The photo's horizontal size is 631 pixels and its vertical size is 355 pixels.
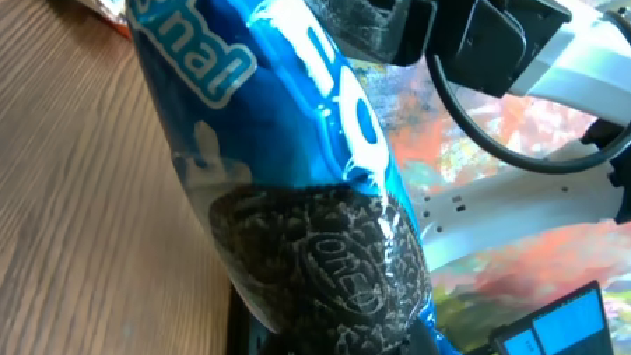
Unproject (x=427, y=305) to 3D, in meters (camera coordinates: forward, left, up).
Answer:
(0.085, -0.021, -0.024)

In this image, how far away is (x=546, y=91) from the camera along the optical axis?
0.269 meters

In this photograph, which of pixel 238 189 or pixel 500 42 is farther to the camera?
pixel 500 42

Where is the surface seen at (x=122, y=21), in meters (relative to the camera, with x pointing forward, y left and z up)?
(0.419, 0.173, 0.140)

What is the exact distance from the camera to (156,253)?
0.382 m

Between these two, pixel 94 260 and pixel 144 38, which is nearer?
pixel 144 38

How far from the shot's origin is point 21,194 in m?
0.292

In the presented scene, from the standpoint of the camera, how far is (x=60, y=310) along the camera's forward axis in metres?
0.281

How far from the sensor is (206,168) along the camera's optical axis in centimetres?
7.9

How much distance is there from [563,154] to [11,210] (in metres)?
0.420

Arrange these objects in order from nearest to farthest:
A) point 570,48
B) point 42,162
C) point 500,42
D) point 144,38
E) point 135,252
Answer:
point 144,38
point 500,42
point 570,48
point 42,162
point 135,252

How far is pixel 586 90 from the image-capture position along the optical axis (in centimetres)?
28.1

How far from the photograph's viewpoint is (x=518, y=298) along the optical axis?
150.7cm

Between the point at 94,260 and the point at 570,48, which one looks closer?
the point at 570,48

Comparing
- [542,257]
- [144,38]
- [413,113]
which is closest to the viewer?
[144,38]

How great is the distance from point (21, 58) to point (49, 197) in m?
0.111

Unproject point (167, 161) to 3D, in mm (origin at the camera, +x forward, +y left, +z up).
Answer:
(455, 145, 16)

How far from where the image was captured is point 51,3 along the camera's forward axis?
1.307ft

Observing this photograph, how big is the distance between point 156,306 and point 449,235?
0.245 metres

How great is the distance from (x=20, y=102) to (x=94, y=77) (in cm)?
9.4

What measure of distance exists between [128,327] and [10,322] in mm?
83

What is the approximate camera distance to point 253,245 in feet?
0.256

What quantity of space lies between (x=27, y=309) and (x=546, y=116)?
107.8 cm
